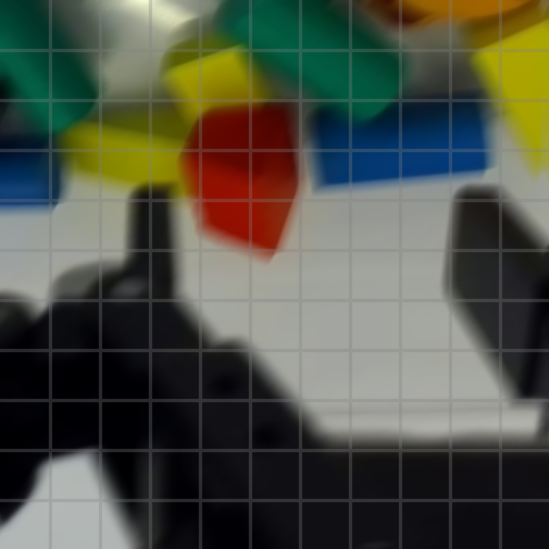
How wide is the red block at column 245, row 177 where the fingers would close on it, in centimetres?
4.0 cm
